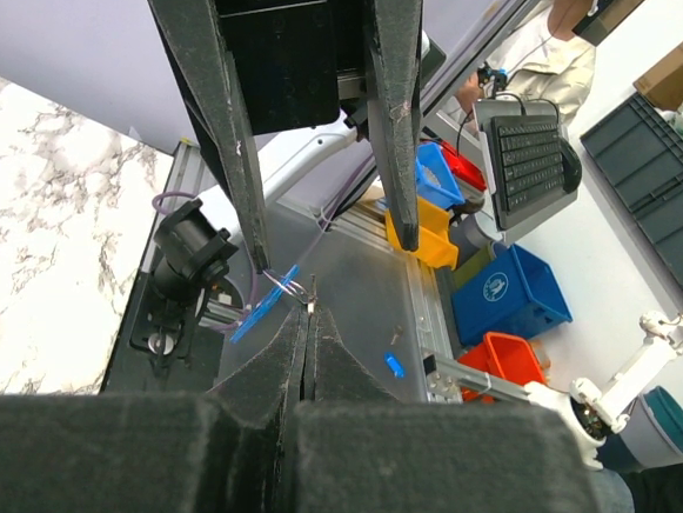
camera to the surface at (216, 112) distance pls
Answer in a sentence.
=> The surface at (216, 112) sits 13.5 cm from the camera.
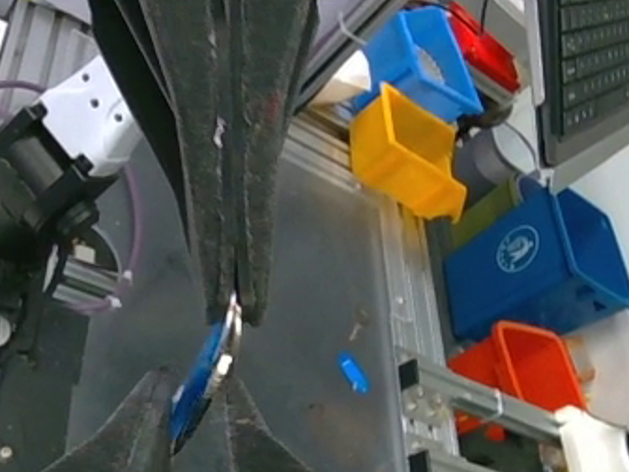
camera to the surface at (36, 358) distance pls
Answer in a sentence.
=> The surface at (36, 358) sits 55.2 cm from the camera.
